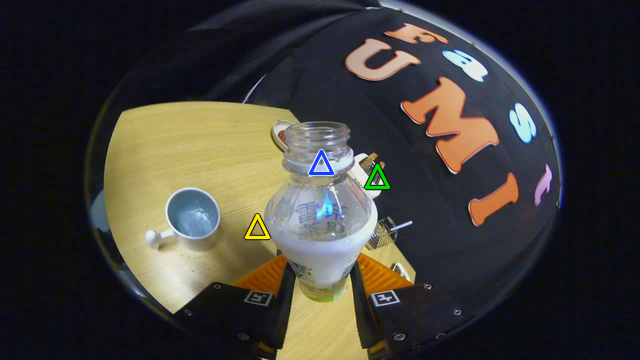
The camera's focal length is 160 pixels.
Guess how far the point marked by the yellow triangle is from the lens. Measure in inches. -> 11.6 in
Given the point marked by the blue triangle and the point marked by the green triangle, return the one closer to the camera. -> the point marked by the blue triangle
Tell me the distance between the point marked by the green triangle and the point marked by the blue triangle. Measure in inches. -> 18.0 in
